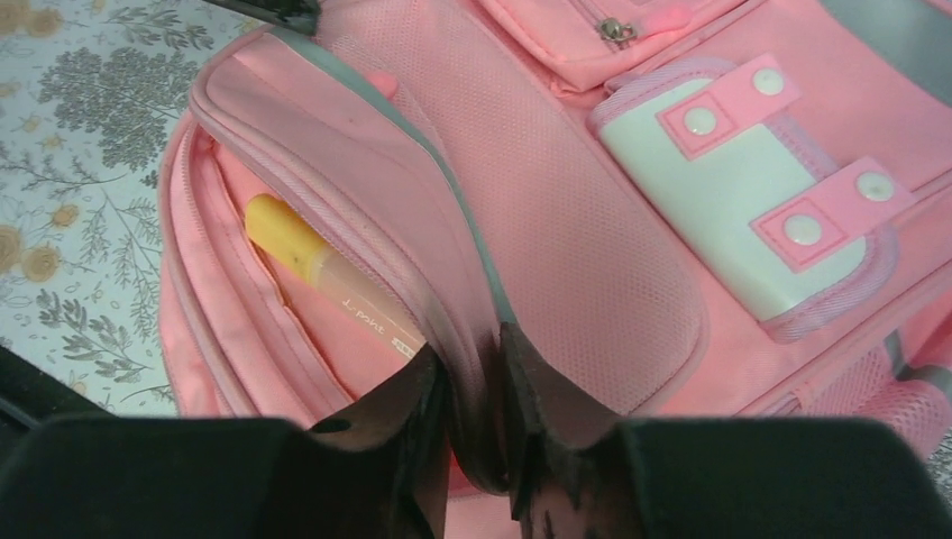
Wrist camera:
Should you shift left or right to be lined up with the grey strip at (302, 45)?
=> I'm going with left.
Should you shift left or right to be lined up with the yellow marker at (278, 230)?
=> I'm going with left.
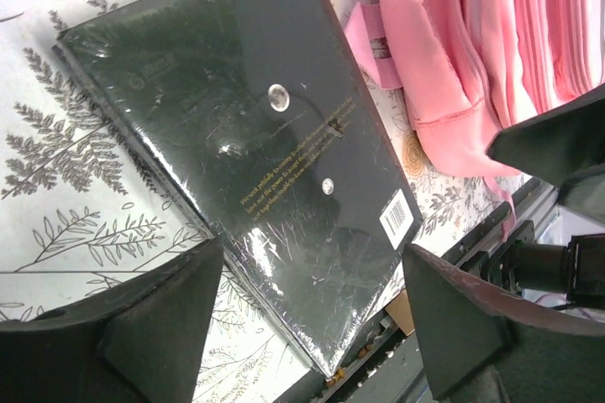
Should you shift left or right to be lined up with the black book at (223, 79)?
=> I'm going with left.
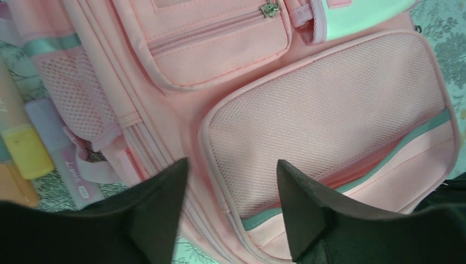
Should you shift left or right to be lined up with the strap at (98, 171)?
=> I'm going with left.
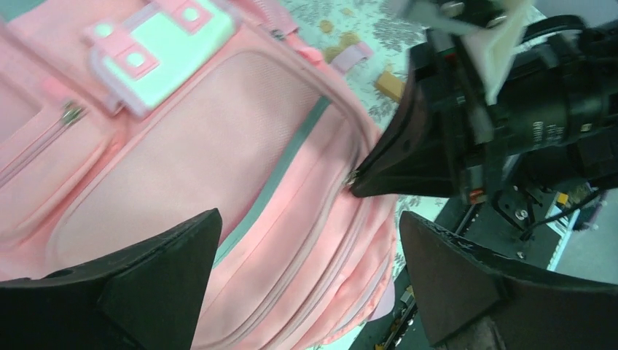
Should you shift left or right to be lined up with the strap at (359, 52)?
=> I'm going with right.
